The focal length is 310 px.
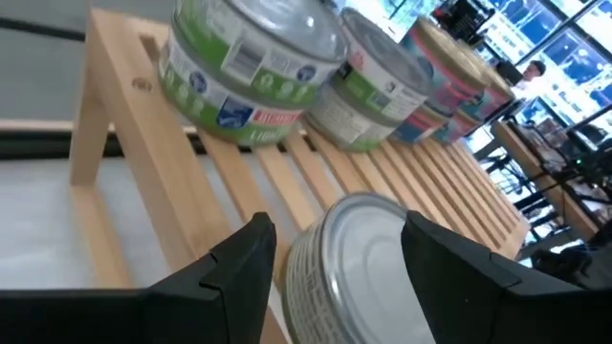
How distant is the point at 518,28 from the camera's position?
3.510 m

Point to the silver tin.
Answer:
(349, 258)

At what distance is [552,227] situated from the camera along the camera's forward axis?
5.376 feet

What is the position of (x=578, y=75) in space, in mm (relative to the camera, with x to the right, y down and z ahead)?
(2773, -1032, 3152)

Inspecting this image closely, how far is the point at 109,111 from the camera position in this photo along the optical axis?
0.162 m

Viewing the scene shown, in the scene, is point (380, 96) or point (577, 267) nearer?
point (380, 96)

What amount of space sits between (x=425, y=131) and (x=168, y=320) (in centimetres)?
28.4

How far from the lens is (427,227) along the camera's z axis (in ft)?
0.295

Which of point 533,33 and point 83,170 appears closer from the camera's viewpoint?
point 83,170

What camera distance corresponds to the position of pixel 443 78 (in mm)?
250

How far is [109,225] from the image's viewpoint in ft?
0.871

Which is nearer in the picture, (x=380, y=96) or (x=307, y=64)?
(x=307, y=64)

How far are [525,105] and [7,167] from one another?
4.176 meters

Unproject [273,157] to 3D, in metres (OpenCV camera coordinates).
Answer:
(-0.021, -0.011, 0.182)

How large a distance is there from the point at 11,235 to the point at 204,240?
21.0cm

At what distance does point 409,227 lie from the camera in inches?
3.80

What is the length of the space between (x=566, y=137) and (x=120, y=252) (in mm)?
2892

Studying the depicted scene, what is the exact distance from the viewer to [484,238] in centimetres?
28.3
